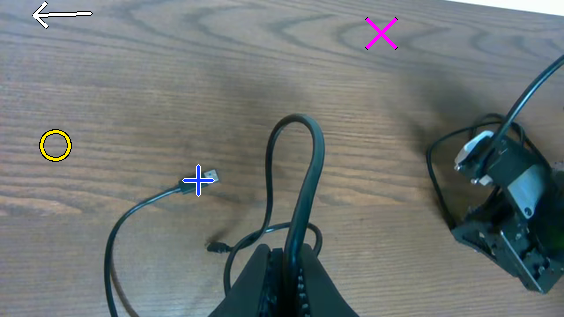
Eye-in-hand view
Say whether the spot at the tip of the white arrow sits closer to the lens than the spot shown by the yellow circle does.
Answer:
no
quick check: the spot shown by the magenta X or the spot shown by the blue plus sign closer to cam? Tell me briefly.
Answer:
Looks like the spot shown by the blue plus sign.
